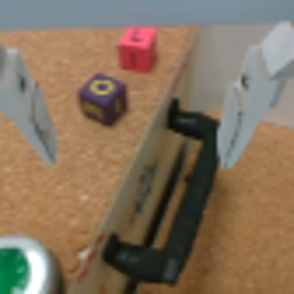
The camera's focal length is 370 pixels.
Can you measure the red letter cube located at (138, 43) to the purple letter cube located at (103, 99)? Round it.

9 centimeters

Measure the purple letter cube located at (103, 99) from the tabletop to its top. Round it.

4 centimeters

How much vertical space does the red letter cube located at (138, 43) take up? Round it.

4 centimeters

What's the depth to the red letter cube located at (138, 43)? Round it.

40 centimeters

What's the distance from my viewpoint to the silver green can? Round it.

25 centimeters

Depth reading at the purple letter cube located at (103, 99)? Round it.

35 centimeters

